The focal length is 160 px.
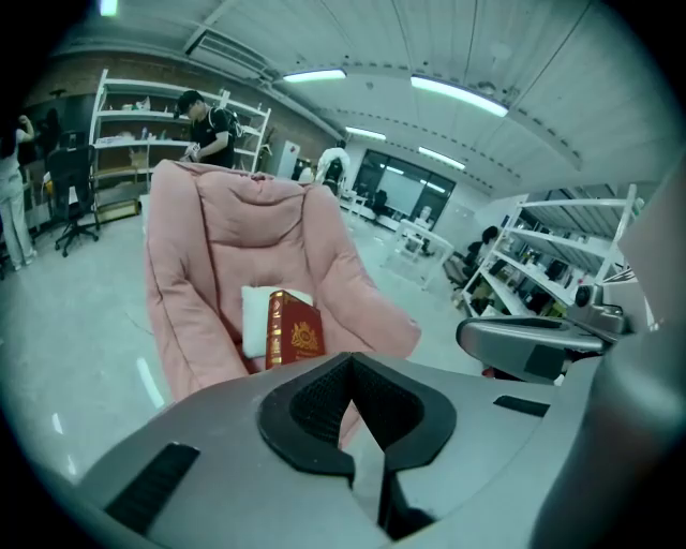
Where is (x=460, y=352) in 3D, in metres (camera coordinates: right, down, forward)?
(1.169, 0.807, 1.348)

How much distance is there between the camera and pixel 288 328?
0.331 meters

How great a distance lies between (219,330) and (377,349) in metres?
0.425

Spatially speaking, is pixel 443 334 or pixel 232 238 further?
pixel 443 334

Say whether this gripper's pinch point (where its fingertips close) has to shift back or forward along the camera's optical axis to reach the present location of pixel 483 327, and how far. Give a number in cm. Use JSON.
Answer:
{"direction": "back", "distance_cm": 2.5}

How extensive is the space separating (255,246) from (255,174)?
23.1cm

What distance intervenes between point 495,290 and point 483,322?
220.8cm

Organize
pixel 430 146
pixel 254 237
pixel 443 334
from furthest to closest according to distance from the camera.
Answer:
pixel 430 146 > pixel 443 334 > pixel 254 237

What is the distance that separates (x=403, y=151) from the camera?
432.3 cm

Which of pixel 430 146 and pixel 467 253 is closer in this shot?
pixel 430 146

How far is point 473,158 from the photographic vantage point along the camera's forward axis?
2.717m

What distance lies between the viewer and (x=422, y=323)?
5.203ft

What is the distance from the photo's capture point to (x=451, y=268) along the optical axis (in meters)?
3.616

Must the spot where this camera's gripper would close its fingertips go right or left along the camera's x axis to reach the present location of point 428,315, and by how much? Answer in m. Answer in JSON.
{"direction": "right", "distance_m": 0.955}

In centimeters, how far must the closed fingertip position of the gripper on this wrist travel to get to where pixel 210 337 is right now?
29.0

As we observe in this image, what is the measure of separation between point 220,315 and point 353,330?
396 mm

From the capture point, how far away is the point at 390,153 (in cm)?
446.7

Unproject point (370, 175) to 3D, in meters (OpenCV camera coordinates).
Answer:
(0.843, -3.297, 4.942)

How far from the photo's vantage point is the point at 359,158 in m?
4.785

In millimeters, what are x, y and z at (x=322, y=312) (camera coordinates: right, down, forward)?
(-85, 145, 581)

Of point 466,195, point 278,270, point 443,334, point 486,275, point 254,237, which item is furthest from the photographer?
point 466,195

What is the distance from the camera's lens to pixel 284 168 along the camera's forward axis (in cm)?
327.6

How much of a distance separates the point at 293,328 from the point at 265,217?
340 mm

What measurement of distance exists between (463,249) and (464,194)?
1756 millimetres

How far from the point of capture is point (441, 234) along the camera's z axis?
4690 millimetres

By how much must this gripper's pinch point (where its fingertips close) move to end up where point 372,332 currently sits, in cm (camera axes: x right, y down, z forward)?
(7.6, 13.2, 37.1)

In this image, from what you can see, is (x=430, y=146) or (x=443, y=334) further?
(x=430, y=146)
